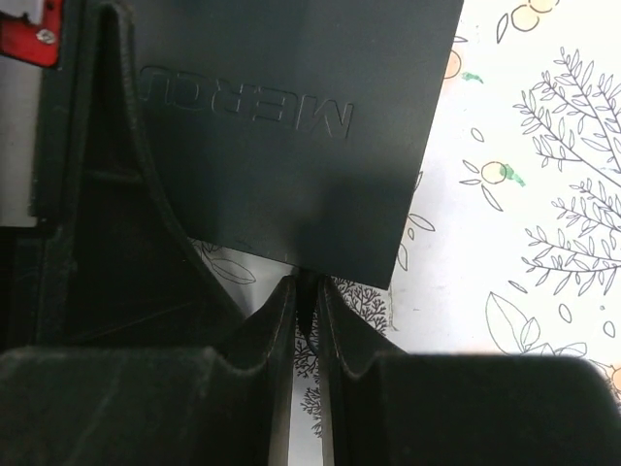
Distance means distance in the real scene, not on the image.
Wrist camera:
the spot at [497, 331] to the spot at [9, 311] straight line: 14.7 cm
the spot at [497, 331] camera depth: 14.2 cm
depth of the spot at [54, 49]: 6.2 cm
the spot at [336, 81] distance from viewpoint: 11.2 cm
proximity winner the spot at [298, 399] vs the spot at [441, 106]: the spot at [441, 106]
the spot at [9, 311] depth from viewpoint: 7.3 cm
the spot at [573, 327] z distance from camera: 13.6 cm
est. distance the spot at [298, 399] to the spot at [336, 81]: 12.6 cm
